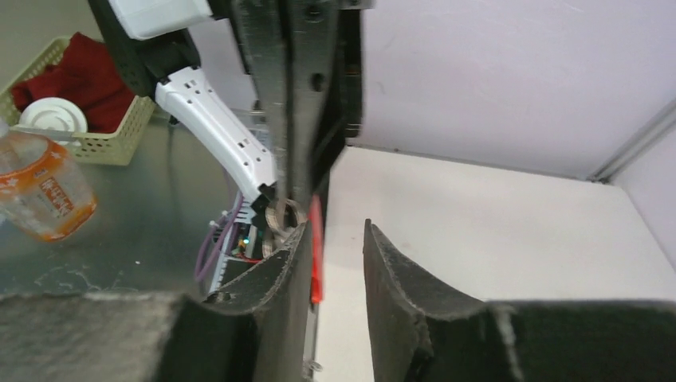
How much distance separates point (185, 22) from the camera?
344 mm

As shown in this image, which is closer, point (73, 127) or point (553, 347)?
point (553, 347)

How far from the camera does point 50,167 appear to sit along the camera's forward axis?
0.443 meters

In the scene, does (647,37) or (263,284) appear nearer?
(263,284)

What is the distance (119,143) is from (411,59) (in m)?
0.545

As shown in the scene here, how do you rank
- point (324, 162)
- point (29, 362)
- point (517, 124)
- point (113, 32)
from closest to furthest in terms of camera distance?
point (29, 362) → point (324, 162) → point (113, 32) → point (517, 124)

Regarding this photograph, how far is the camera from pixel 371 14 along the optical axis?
0.597 meters

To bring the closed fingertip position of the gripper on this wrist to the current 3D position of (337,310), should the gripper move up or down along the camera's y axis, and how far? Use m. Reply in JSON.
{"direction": "down", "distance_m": 0.167}

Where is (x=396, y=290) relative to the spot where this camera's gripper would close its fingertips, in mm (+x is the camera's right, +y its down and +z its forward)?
(14, 6, -72)

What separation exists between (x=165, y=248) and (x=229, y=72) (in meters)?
0.379

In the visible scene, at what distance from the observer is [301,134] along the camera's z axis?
18.3 centimetres

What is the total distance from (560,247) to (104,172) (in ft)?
2.843

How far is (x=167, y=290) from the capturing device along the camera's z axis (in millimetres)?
497

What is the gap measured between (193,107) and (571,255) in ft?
2.338

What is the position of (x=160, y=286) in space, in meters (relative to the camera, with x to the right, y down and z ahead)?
(-0.263, 0.139, 0.498)

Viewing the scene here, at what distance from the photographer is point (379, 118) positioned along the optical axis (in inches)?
30.15

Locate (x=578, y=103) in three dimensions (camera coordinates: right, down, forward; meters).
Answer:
(0.496, -0.184, 0.711)

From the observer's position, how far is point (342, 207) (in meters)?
0.650

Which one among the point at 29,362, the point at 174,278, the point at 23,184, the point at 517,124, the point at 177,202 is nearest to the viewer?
the point at 29,362

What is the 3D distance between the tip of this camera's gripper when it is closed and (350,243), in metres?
0.461

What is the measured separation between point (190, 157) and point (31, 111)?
0.265 metres

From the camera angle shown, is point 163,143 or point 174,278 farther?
point 163,143

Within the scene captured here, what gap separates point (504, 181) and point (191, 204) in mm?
645

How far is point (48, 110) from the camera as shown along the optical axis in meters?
0.591

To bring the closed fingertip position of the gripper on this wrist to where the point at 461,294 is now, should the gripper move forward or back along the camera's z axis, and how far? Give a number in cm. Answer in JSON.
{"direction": "back", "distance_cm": 7.1}

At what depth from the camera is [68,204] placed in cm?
49.0

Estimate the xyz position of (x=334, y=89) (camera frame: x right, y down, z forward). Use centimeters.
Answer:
(-0.4, -5.9, 20.0)
